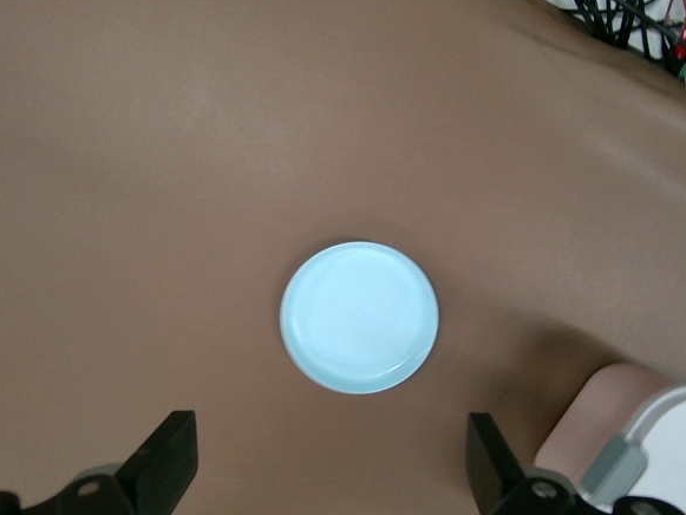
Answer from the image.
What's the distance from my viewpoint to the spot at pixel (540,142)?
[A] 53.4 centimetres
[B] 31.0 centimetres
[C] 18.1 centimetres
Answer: [A] 53.4 centimetres
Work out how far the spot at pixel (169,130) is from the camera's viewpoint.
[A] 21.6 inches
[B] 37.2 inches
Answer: [A] 21.6 inches
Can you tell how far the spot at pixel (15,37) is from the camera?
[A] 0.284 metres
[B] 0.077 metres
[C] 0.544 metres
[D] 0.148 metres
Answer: [C] 0.544 metres
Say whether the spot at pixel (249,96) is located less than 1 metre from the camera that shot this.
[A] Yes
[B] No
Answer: [A] Yes
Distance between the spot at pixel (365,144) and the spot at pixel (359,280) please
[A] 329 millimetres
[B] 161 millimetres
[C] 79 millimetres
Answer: [B] 161 millimetres
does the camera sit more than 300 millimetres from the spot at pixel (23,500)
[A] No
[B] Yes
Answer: [B] Yes
